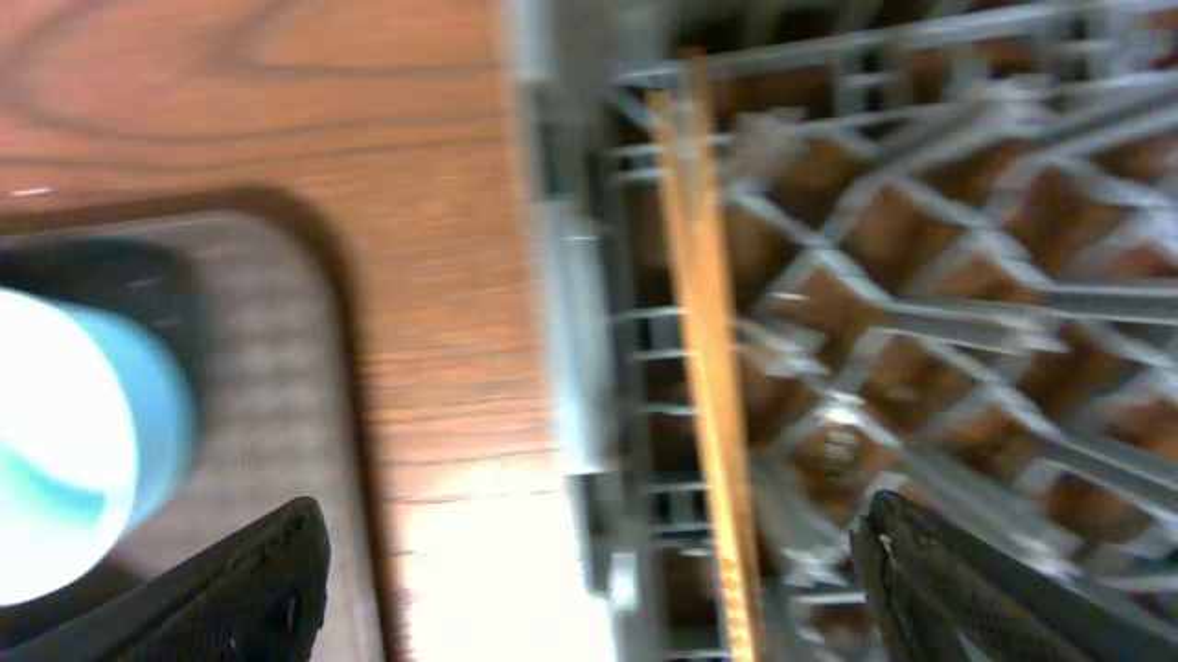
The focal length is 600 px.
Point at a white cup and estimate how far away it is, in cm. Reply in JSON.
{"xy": [70, 504], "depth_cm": 26.5}
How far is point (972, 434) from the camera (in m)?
0.227
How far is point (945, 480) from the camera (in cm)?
18.0
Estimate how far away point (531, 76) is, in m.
0.141
